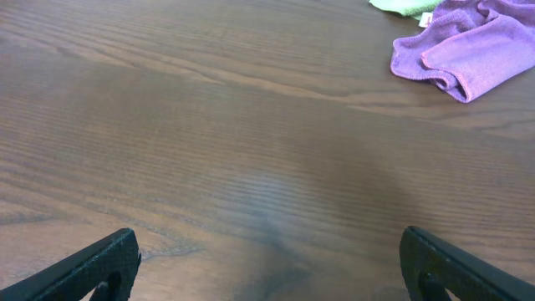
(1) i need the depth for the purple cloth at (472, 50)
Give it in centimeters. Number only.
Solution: 34.6
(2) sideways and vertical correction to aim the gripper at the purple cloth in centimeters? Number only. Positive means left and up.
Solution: -26.6, 4.3
